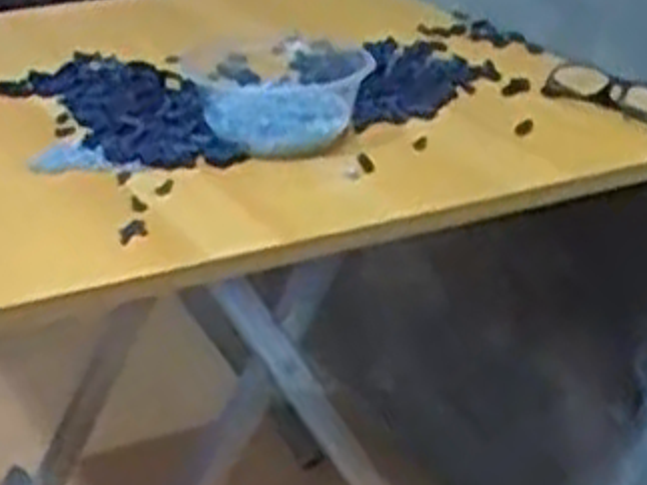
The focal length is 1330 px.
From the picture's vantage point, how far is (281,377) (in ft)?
3.645

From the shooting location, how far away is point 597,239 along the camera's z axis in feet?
3.976

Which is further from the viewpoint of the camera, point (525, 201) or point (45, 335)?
point (45, 335)

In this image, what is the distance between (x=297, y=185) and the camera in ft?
2.976

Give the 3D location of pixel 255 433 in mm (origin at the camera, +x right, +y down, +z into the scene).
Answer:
(-58, 164, 1135)

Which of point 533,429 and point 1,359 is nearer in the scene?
point 533,429

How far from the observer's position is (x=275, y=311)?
106.7cm

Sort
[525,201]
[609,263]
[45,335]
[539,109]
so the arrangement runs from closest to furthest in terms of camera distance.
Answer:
[525,201] → [539,109] → [609,263] → [45,335]

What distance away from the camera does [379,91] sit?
3.425 ft

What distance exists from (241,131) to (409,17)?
1.614 feet

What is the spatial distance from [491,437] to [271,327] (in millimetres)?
338

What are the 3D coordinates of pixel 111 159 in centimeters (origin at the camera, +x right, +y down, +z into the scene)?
(-15.6, -6.1, 96.6)

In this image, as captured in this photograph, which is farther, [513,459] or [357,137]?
[513,459]

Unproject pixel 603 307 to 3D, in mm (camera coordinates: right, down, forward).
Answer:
(255, 59, 1228)

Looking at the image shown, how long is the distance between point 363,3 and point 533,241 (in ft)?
1.053

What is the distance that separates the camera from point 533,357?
1278mm

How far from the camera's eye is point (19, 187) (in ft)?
3.660

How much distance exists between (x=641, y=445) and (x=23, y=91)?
61.5 centimetres

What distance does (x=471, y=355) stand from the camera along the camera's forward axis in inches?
51.66

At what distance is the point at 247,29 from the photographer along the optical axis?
4.297ft

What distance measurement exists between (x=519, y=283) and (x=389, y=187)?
393 millimetres

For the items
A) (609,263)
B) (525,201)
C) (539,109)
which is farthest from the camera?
(609,263)

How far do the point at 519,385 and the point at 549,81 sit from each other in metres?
0.333
